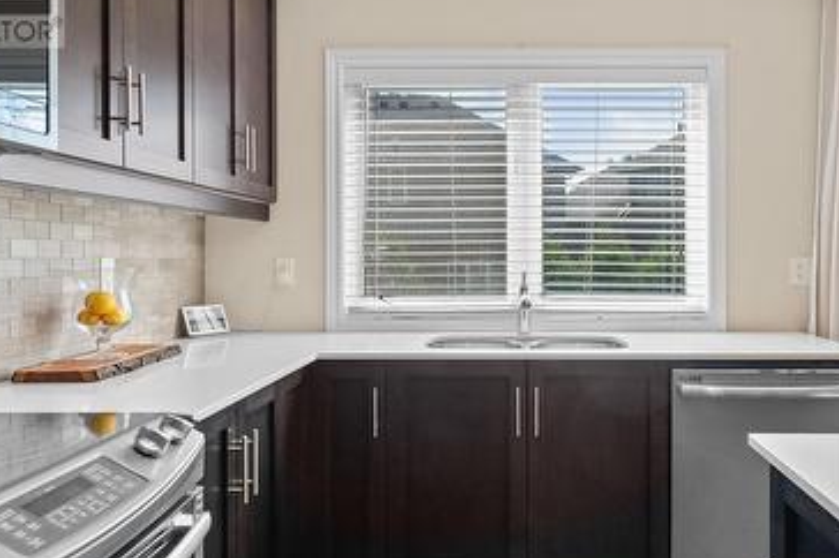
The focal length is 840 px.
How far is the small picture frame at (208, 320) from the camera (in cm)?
323.4
